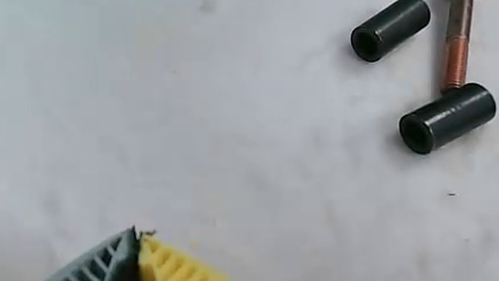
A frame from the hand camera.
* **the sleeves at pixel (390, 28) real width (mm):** 17
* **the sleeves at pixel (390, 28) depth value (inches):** 8.9
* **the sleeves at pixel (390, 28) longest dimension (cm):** 3.7
